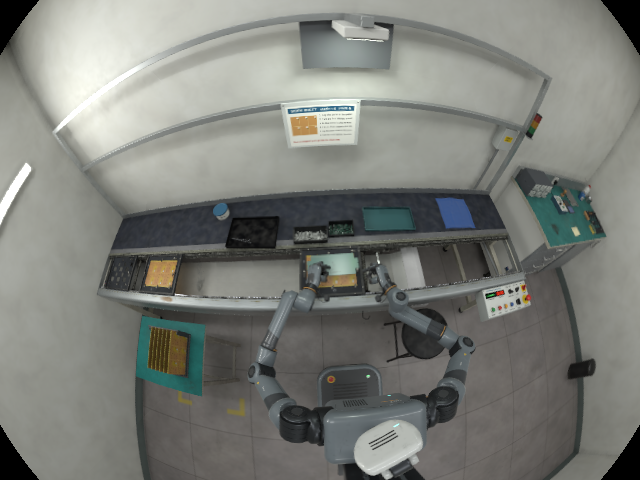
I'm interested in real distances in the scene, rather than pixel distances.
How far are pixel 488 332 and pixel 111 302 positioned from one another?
325.7 cm

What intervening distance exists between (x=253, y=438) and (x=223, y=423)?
0.267 meters

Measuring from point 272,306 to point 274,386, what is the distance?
402 mm

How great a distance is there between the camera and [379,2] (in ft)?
1.520

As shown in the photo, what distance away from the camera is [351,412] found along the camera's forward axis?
0.457 metres

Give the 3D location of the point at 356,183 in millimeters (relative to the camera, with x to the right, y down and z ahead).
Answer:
(229, -354, 1352)

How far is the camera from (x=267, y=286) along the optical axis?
116.4 cm

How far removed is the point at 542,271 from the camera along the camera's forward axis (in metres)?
1.518

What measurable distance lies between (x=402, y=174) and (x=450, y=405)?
1230 millimetres

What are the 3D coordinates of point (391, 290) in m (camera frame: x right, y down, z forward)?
(0.289, 0.204, 0.854)

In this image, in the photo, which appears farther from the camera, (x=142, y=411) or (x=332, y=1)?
(x=142, y=411)

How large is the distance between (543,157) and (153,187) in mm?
2892

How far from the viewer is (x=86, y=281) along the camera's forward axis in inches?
38.73

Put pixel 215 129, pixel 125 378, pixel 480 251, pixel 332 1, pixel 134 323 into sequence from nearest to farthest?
pixel 332 1, pixel 215 129, pixel 125 378, pixel 134 323, pixel 480 251

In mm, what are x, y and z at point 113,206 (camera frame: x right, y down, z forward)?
(-1614, -262, 1195)

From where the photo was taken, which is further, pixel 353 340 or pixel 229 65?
pixel 353 340

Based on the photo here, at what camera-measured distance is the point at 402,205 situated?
4.043 feet

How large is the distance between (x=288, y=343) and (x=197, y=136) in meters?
1.527

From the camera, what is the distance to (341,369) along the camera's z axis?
4.089 ft

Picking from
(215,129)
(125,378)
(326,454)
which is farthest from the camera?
(125,378)

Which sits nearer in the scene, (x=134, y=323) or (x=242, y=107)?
(x=242, y=107)

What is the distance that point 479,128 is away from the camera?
927 mm

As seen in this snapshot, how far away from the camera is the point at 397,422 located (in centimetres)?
30.2
